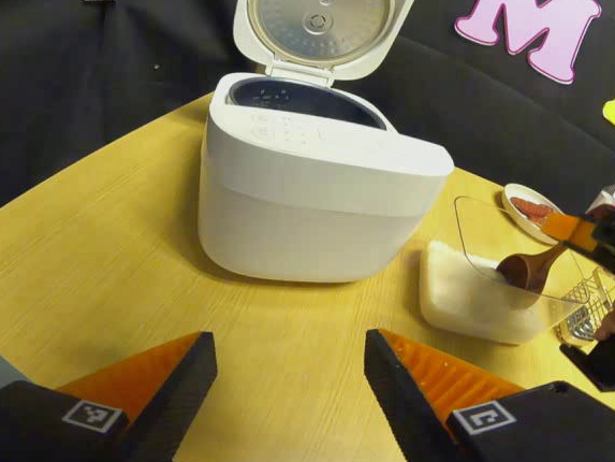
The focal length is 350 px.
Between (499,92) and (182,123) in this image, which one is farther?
(499,92)

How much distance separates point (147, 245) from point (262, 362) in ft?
0.626

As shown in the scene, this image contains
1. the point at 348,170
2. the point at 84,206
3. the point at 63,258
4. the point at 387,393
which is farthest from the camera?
the point at 84,206

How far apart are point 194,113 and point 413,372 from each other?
66.1cm

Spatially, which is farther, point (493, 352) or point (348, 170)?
point (493, 352)

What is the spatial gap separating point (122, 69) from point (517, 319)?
1057 mm

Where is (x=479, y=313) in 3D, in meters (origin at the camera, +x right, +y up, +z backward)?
(0.201, -0.116, -0.360)

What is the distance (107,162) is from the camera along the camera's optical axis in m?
0.435

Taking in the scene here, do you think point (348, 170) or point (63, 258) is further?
point (63, 258)

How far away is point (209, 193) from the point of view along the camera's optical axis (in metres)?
0.281

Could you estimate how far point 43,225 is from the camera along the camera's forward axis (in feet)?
1.046

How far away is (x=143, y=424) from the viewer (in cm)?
7.9

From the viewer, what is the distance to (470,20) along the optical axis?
0.583 m

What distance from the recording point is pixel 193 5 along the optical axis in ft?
2.152

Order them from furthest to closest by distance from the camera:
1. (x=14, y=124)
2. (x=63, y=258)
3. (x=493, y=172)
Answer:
(x=493, y=172) > (x=14, y=124) > (x=63, y=258)

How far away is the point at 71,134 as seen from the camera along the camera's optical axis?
0.764 m

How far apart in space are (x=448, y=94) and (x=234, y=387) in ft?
2.594

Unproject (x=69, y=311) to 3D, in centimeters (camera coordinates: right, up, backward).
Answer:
(-22.1, -9.7, -26.1)

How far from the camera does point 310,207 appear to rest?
0.274 metres

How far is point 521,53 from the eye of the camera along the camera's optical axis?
1.959 feet

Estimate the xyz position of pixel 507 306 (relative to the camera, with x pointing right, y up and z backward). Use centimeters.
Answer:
(23.6, -11.1, -35.2)

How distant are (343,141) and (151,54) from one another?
0.794 m

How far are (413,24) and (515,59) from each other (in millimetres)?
272
